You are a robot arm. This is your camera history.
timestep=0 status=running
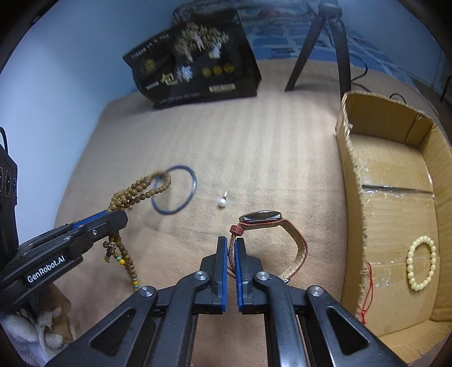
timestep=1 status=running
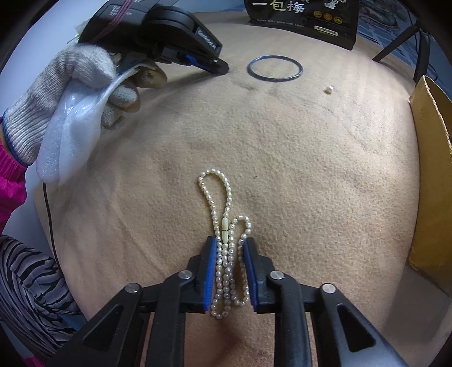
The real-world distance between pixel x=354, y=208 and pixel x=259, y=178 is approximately 8.1 cm.
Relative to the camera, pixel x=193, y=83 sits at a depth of 18.9 cm.
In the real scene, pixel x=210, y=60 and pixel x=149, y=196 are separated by 15.8 cm, point to point.
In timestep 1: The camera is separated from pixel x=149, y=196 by 15.1 cm.
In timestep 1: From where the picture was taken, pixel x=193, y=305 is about 6.2 cm away.
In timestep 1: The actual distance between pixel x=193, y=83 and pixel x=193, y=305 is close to 23.2 cm.
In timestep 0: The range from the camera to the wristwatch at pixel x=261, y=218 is 12.4 cm.
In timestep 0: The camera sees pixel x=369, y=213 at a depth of 13.2 cm.
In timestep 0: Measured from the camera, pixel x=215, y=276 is 7.8 cm away.
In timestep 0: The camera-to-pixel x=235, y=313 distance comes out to 13.9 cm.
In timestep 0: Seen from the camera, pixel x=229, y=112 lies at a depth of 25.3 cm.
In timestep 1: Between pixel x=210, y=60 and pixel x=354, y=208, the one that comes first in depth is pixel x=354, y=208.
